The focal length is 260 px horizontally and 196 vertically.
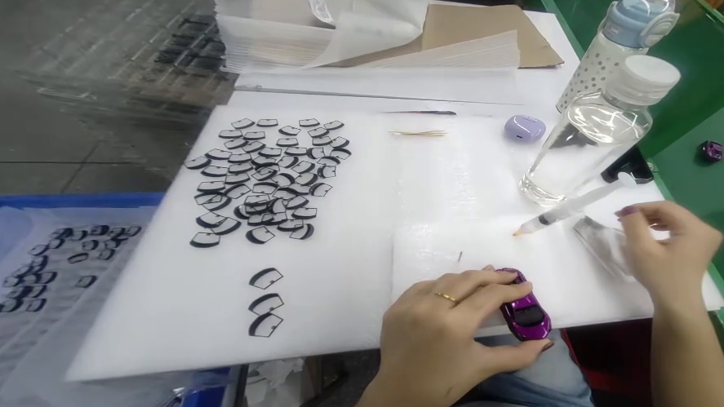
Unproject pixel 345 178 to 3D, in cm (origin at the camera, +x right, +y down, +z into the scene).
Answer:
(-1.4, -3.7, 33.8)

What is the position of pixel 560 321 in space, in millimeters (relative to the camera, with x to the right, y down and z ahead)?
(180, 151, 186)

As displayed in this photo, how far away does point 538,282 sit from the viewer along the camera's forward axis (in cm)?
21.5

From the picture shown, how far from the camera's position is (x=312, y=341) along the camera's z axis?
23.5 centimetres

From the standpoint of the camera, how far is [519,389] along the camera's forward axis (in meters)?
0.25

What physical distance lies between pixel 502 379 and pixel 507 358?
0.23 metres

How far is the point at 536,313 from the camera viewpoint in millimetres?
151

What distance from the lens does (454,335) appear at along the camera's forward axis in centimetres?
13.0

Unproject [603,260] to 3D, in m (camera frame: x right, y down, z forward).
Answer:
(0.246, 0.077, 0.198)

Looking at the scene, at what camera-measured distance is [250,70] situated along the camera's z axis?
20.02 inches

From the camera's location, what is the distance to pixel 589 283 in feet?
0.65

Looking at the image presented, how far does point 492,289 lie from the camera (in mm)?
148

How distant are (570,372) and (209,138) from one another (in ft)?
2.02

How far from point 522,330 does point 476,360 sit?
0.150ft

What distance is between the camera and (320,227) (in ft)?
0.99

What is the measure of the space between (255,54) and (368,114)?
0.21m
